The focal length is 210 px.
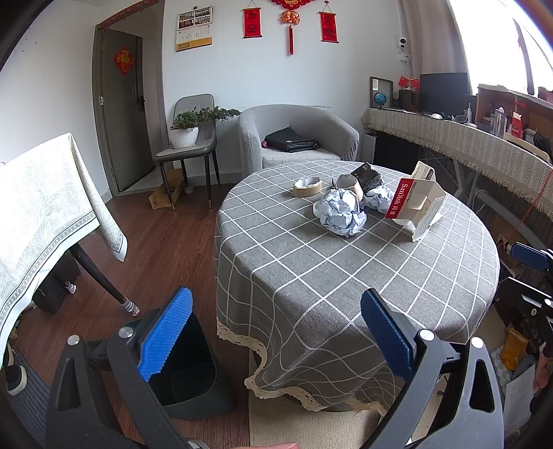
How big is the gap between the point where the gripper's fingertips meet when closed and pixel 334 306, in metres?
0.064

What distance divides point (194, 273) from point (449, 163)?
1.799 metres

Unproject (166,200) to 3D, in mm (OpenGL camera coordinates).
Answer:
(-874, 233, -1548)

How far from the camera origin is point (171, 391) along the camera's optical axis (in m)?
0.445

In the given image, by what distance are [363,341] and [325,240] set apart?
122 millimetres

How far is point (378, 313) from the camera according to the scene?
85mm

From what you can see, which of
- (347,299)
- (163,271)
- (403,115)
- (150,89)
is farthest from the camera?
(150,89)

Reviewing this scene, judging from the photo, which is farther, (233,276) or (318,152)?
(318,152)

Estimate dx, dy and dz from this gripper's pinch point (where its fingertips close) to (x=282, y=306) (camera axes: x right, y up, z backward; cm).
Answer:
(0.7, -3.1, -4.2)

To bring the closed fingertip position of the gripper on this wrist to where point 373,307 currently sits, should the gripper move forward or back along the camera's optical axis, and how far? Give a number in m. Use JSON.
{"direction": "back", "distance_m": 0.038}

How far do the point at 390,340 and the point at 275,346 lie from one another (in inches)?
6.42

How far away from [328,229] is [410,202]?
113 mm

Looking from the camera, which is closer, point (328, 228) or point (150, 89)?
point (328, 228)

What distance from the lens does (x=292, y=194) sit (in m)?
0.345

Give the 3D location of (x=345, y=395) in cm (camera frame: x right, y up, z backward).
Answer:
(8.5, -20.2, -18.8)

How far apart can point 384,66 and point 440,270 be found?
1.985 m

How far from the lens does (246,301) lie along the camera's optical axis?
222 millimetres

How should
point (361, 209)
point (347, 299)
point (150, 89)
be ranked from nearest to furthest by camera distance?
1. point (347, 299)
2. point (361, 209)
3. point (150, 89)

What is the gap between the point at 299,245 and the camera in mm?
231

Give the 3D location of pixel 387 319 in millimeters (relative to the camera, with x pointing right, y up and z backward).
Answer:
(49, -39, -77)

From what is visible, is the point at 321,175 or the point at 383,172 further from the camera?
the point at 383,172

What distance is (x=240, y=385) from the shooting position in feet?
1.642

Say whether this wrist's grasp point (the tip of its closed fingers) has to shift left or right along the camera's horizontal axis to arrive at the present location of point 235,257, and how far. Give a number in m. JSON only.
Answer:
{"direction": "left", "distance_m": 0.041}

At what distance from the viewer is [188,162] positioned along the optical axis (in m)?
1.704

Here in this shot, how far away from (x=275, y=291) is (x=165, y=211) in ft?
5.013

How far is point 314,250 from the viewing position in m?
0.222

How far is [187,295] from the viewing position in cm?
10.2
